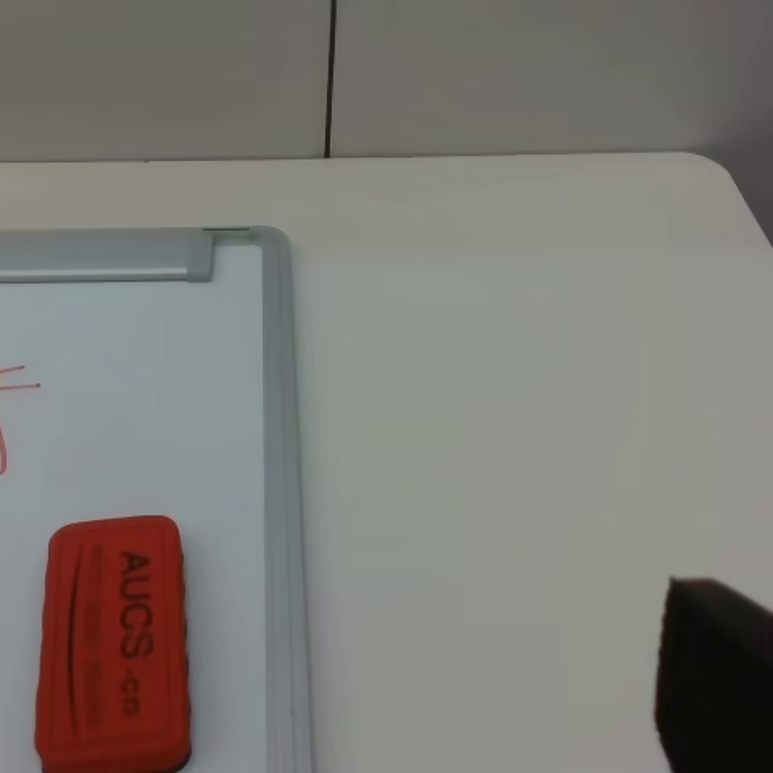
Self-check: in my camera frame, up or down to aim at the eraser? Use a full sentence.
Answer:
Going by the hand-eye camera, the hand must shift toward the eraser down.
Project the fingertip-to-eraser vector onto the approach axis: how long is it? Use a full sentence.
Answer:
The eraser lies ahead of the gripper tips, along the gripper axis, by 21.8 centimeters.
My fingers vs the eraser: how far apart, left to right? Use a full sentence.
Answer:
In the left-right direction, the eraser is displaced from the claw by 5.4 centimeters to the left.
